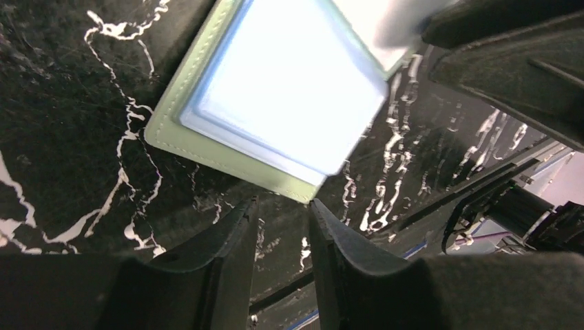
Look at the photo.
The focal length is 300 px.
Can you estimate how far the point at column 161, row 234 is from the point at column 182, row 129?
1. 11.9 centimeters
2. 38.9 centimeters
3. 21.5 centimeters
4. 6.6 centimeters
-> 4
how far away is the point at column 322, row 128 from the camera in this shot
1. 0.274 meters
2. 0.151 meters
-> 2
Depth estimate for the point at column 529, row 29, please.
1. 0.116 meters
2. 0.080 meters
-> 1
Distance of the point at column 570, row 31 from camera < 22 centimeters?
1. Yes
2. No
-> 1
